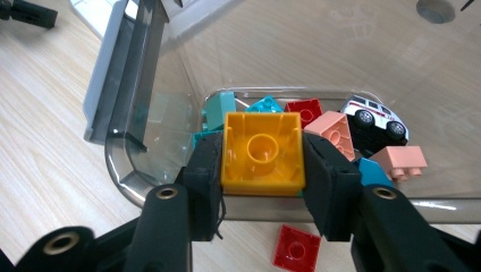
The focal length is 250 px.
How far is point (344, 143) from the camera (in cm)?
21.9
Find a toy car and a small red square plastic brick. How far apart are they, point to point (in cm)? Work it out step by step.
Toy car: at (378, 128), depth ≈ 20.9 cm
Small red square plastic brick: at (297, 245), depth ≈ 19.8 cm
Difference in the image plane ≈ 11.8 cm
Depth difference = 20.9 - 19.8 = 1.1 cm
Straight-line distance = √(difference in the image plane² + depth difference²) = √(11.8² + 1.1²) = 11.9 cm
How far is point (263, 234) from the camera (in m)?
0.218
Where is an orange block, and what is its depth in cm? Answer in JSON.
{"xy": [329, 127], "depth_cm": 20.7}
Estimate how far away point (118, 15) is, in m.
0.144
